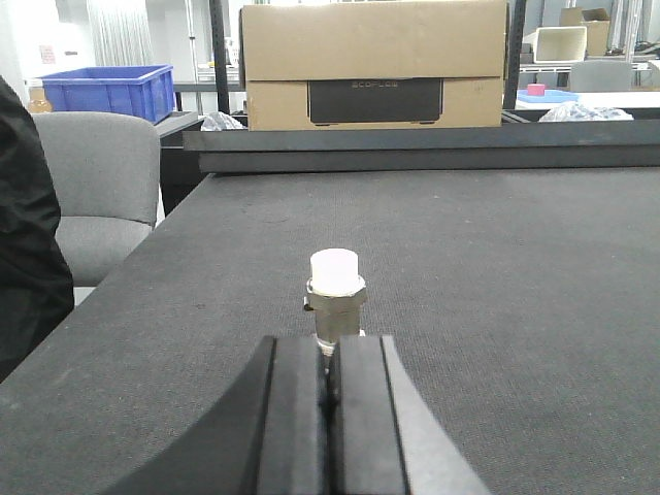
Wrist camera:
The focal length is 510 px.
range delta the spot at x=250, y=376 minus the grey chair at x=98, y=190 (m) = -1.132
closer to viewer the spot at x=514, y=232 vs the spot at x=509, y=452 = spot at x=509, y=452
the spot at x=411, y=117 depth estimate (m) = 0.949
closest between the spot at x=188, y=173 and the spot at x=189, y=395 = spot at x=189, y=395
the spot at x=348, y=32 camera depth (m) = 0.908
